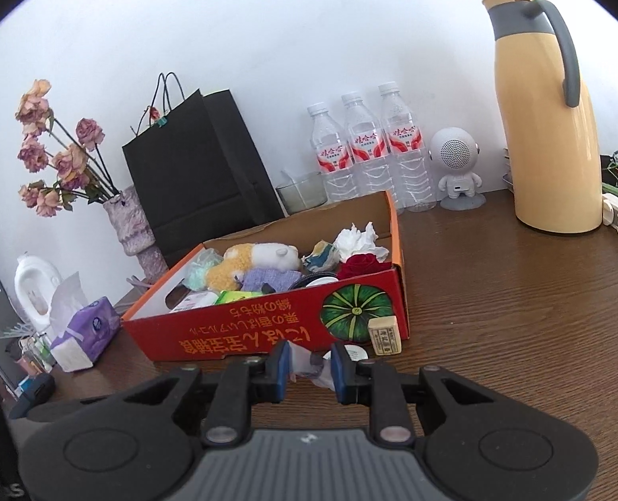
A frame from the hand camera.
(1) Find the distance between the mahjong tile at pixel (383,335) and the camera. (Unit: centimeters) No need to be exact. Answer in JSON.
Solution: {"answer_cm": 21}
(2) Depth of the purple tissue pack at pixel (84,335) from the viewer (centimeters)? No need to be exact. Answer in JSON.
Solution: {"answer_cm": 37}
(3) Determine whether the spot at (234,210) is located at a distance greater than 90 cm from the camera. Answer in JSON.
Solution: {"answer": false}
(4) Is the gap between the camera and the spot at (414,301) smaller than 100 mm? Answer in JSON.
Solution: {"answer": false}
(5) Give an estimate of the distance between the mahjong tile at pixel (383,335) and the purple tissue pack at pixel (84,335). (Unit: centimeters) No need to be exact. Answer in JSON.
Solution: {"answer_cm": 47}
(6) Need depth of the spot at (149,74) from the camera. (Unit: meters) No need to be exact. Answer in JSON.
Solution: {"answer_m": 0.52}
